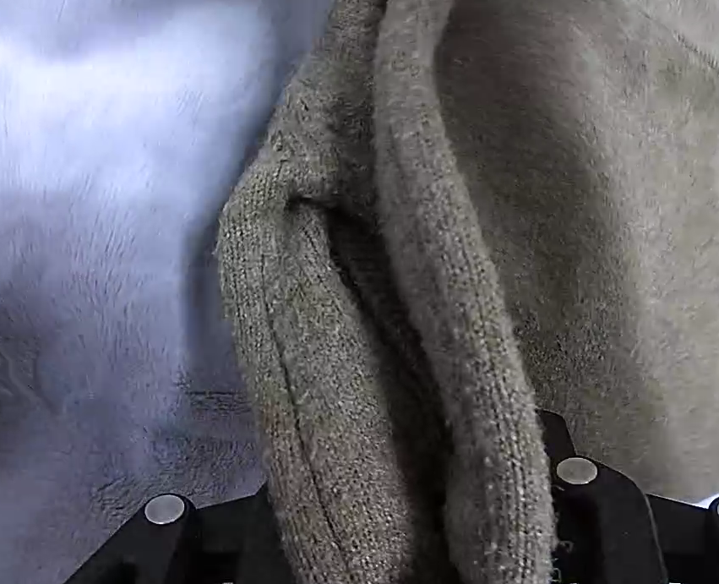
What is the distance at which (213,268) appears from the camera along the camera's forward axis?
134 millimetres

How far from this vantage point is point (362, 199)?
102 mm

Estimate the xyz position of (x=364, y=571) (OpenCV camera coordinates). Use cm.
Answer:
(-0.1, 4.3, 7.3)

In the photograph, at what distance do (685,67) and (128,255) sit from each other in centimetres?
22.5

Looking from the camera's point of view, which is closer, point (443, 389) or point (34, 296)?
point (443, 389)

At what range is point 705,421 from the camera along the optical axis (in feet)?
0.566

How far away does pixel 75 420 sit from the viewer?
0.118 metres

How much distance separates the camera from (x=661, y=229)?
0.165 meters

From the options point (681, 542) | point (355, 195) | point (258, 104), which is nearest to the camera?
point (681, 542)

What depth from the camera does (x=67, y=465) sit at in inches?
4.55

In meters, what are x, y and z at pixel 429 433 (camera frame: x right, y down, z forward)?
(0.012, 0.025, 0.089)

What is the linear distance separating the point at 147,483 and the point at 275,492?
64 millimetres

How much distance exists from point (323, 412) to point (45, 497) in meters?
0.090

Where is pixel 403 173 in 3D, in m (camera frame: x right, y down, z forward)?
(0.007, -0.020, 0.089)

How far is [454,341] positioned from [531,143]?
0.092 meters

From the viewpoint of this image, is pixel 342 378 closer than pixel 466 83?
Yes

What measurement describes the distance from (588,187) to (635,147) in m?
0.036

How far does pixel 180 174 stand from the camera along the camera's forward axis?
0.434 ft

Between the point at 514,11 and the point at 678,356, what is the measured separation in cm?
13.8

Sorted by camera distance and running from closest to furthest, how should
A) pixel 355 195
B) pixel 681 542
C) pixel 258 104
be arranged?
pixel 681 542
pixel 355 195
pixel 258 104

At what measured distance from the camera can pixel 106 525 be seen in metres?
0.118

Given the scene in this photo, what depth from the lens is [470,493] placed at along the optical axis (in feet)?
0.255

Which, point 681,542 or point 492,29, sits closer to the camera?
point 681,542
